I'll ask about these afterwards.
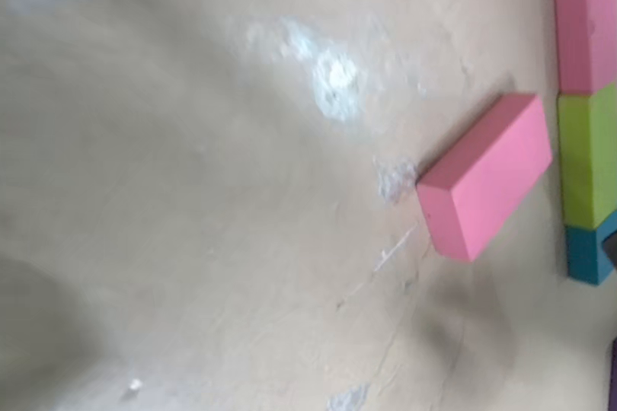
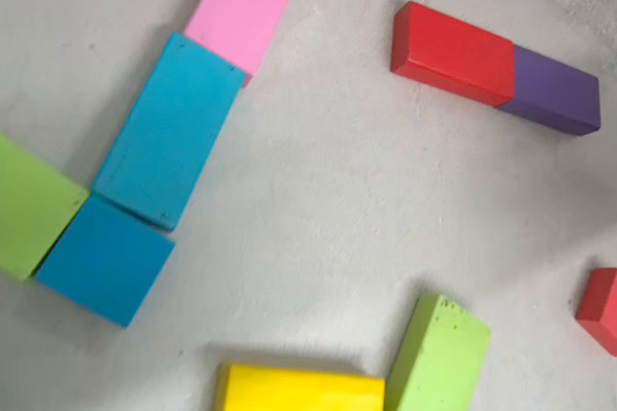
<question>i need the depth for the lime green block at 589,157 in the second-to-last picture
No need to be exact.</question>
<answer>9 in</answer>
